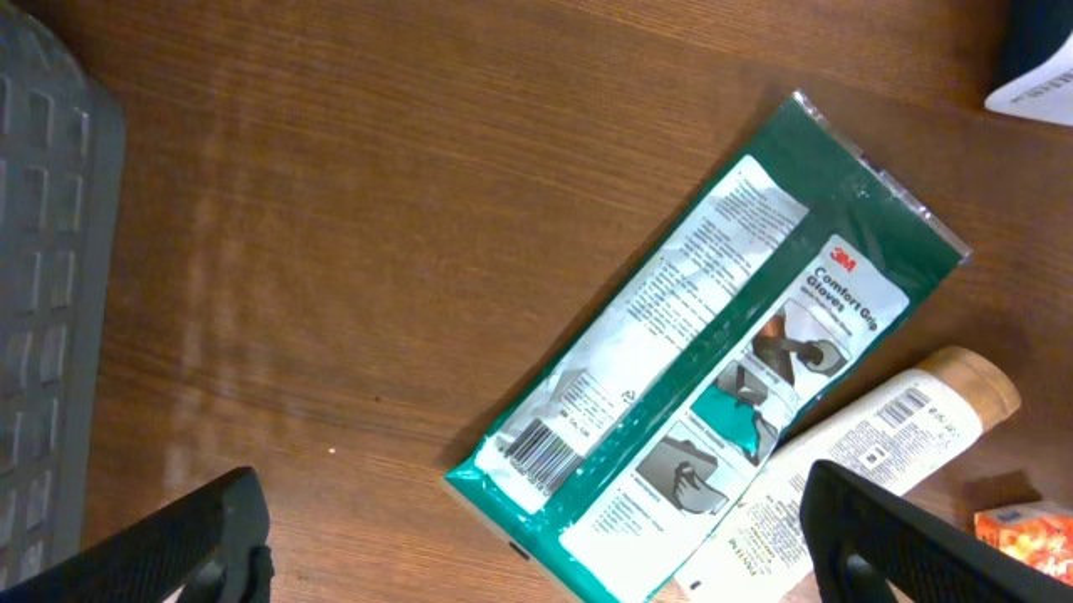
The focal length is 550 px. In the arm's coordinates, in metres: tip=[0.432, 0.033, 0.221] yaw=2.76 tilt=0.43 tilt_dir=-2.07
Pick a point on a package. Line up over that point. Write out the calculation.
Package: pixel (802, 257)
Where the gripper would land: (516, 345)
Offset right in the image ~ 0.167 m
Offset up in the image ~ 0.054 m
Image right, in the arm's axes = (cos(yaw), sin(yaw)) = (cos(2.76), sin(2.76)) = (-0.928, 0.372)
Image up, in the arm's axes = (-sin(yaw), cos(yaw)) = (-0.372, -0.928)
Move = offset right * image right + offset up * image up = 0.167 * (-0.928, 0.372) + 0.054 * (-0.372, -0.928) = (-0.175, 0.012) m
New position = tip + move = (0.432, 0.033) + (-0.175, 0.012) = (0.257, 0.045) m
Distance to move = sqrt((-0.175)**2 + 0.012**2) = 0.175 m
Already lined up (within 0.02 m)? 0.175 >= 0.02, so no
